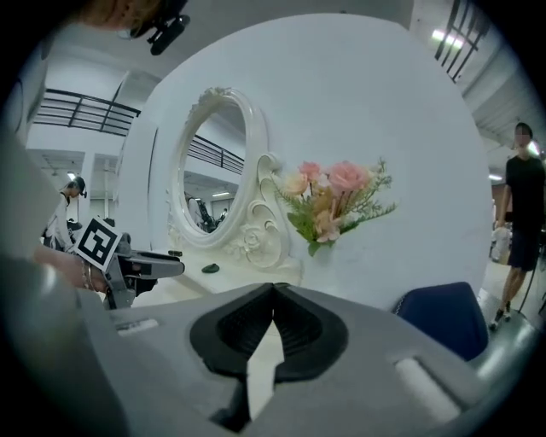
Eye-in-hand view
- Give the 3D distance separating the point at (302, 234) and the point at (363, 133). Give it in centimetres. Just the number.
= 31.5
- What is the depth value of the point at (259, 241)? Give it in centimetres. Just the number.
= 33.2
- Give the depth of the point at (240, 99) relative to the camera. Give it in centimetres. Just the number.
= 35.0
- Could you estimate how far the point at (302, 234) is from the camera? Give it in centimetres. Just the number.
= 21.7
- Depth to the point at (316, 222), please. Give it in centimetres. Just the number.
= 16.9
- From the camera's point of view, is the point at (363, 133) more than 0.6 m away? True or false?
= false
